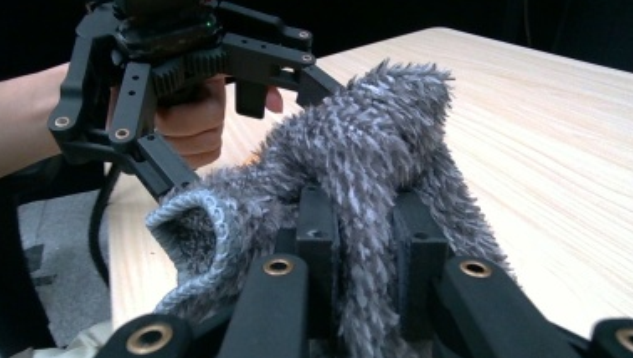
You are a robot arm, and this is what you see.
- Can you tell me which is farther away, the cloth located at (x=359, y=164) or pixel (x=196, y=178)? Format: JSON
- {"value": "pixel (x=196, y=178)"}
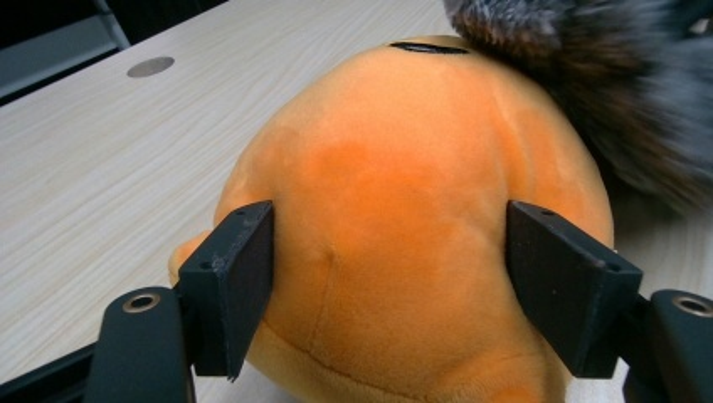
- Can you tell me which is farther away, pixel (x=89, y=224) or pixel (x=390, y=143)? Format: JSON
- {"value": "pixel (x=89, y=224)"}
